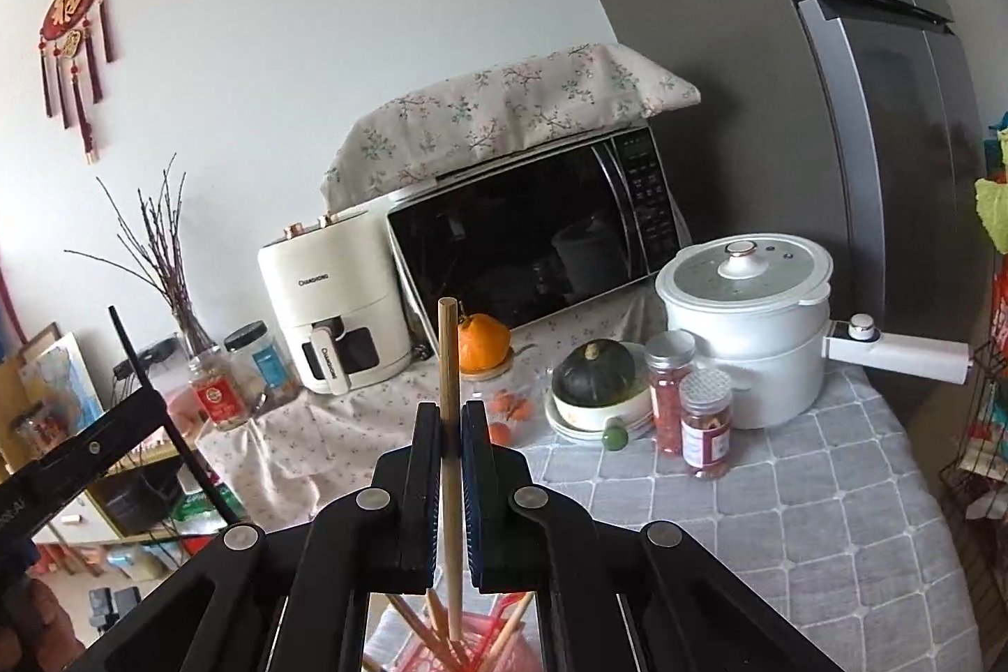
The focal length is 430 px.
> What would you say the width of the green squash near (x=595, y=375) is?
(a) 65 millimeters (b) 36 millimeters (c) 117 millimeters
c
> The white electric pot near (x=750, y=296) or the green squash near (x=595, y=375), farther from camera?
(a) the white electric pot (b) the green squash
b
